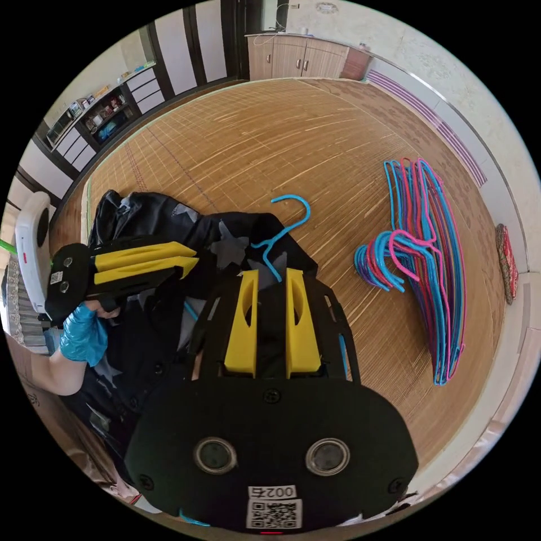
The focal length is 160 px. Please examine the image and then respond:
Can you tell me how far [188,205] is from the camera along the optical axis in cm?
37.1

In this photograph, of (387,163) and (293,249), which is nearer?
(293,249)

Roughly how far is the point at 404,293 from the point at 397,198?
328 millimetres

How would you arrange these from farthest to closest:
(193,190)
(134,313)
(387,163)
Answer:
(387,163)
(193,190)
(134,313)

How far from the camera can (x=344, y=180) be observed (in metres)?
0.42

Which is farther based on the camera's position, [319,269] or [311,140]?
[311,140]

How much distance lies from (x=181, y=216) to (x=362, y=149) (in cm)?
70.8

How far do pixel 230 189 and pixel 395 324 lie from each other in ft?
1.94

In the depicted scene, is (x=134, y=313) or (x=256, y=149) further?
(x=256, y=149)

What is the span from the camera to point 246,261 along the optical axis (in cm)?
34.5

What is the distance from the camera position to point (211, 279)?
1.091 feet

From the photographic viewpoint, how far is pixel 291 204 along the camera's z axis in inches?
15.24

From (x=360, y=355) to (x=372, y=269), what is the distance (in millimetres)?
219

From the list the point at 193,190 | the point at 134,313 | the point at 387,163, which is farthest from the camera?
the point at 387,163

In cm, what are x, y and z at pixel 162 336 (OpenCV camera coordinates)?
(-24.8, 13.8, 28.6)

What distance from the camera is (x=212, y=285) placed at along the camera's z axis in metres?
0.33

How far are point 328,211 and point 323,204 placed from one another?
2.3cm

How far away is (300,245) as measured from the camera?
0.37m

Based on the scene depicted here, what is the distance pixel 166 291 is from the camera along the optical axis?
1.006 feet

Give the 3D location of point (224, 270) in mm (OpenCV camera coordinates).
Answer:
(-108, -10, 339)

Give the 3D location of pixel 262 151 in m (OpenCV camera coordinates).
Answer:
(-0.035, -0.397, 0.422)

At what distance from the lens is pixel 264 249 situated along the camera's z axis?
35.3cm

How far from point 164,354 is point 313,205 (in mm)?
515
